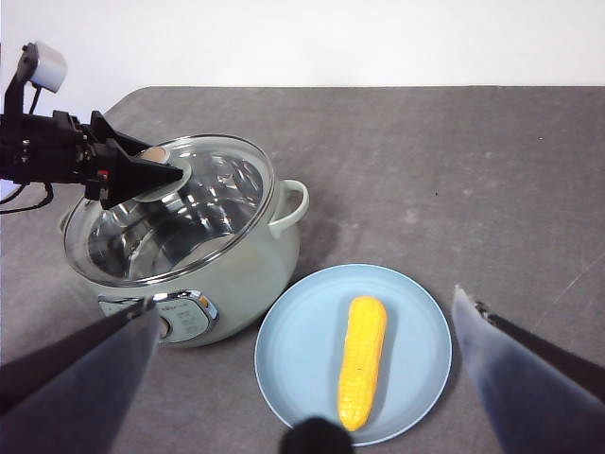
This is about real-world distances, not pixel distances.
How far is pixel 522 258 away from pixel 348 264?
0.646 feet

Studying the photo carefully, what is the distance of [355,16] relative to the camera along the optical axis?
0.738 meters

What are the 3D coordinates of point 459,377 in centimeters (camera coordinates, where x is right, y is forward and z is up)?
(14.3, 41.0, -14.6)

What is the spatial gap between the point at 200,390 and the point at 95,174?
245 millimetres

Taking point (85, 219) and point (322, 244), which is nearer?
point (85, 219)

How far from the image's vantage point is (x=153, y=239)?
551mm

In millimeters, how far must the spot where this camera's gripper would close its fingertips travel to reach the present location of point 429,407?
300

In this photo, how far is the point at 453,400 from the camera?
1.301ft

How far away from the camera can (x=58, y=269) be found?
25.25 inches

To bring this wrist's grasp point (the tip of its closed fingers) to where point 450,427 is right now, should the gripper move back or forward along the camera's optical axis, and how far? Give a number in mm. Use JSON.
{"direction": "forward", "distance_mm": 248}

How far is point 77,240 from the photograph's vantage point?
1.558 ft

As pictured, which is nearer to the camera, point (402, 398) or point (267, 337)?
point (402, 398)

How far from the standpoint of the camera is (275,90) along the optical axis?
0.899 meters

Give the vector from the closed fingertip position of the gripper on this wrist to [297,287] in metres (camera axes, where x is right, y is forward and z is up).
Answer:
(-0.015, 0.362, -0.046)

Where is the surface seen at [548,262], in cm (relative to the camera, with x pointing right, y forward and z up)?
(26.5, 47.5, -4.1)

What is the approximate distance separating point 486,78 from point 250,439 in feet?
2.180

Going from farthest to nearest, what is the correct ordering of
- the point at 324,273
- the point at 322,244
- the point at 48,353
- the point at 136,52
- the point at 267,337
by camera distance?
the point at 136,52 → the point at 322,244 → the point at 324,273 → the point at 267,337 → the point at 48,353

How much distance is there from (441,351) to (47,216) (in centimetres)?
68.4

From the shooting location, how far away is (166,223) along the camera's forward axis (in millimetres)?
564

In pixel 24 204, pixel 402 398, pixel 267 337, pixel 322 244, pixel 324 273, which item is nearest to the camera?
pixel 402 398

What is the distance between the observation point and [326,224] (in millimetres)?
591

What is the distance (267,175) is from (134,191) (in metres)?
0.139

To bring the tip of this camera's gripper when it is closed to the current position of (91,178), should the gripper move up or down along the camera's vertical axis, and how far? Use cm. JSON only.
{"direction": "up", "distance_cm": 7.1}

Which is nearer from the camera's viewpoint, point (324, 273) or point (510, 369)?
point (510, 369)

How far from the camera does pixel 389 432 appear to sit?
1.234 feet

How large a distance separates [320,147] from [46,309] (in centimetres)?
47.3

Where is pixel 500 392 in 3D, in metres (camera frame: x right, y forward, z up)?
(0.048, 0.107, -0.042)
